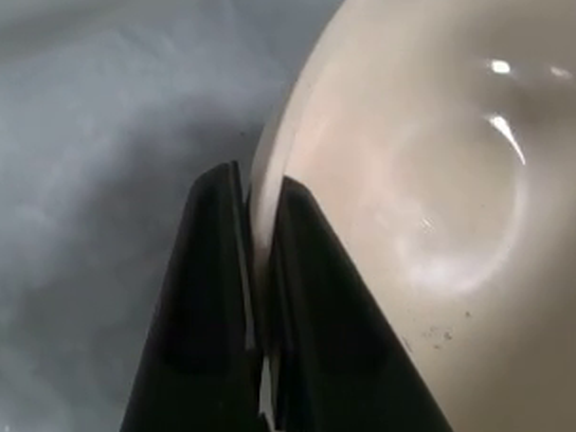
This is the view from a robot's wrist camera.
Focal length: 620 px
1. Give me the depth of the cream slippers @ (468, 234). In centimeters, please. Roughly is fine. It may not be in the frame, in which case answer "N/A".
N/A
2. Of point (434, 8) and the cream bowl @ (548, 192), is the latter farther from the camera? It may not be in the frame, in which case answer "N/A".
Yes
